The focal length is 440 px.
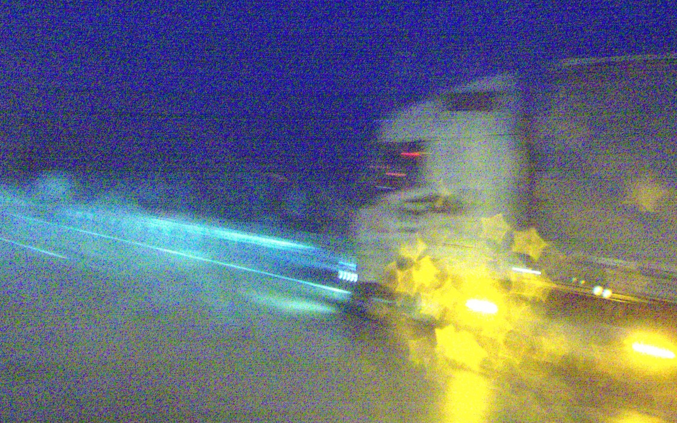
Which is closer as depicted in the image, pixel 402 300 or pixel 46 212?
pixel 402 300

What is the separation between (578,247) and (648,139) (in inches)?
58.4

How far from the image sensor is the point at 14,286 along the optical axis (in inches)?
253

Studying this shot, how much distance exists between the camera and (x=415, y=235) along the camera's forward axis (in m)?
6.69

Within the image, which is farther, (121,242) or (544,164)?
(121,242)

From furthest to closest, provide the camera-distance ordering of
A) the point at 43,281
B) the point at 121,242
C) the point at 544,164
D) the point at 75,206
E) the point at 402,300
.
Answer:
the point at 75,206 → the point at 121,242 → the point at 43,281 → the point at 402,300 → the point at 544,164

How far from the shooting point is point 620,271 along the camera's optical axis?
5.30 m

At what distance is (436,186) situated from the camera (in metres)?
6.58

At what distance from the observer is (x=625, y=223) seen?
17.5 ft

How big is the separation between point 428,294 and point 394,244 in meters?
0.88

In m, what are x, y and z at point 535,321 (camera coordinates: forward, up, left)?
(5.69, -1.38, -2.57)

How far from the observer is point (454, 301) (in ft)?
20.6

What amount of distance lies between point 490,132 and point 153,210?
16735mm

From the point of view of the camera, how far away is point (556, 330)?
5575mm

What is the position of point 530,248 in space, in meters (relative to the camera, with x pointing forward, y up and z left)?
(5.86, -0.48, -2.58)

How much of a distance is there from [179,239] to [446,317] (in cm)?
1502

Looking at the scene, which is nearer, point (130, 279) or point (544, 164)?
point (544, 164)

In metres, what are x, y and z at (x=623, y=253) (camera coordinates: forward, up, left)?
(5.25, -0.49, -3.41)

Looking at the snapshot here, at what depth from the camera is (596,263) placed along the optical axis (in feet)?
17.8

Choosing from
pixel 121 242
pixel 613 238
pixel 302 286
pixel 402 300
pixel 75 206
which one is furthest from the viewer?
pixel 75 206

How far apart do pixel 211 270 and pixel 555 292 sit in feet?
25.6

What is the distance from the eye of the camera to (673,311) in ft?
16.4

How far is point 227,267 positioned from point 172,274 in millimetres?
2881
